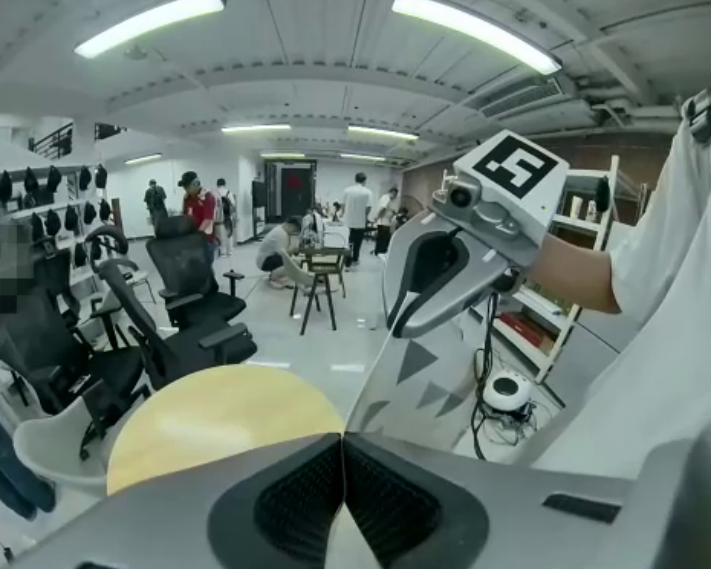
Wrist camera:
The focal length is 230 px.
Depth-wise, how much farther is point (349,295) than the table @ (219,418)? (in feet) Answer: The camera's distance to point (349,295) is greater than its distance to the table @ (219,418) by 9.0 ft.
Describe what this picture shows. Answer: A wide-angle view from a gripper shows a large, brightly lit room with black office chairs, a round yellow surface, several people in the background, and a person's arm with a second gripper bearing a black-and-white square marker on the right.
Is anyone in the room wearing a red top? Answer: Yes, a person in the background on the left is wearing a red top.
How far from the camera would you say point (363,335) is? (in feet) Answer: The range from the camera to point (363,335) is 7.6 ft.
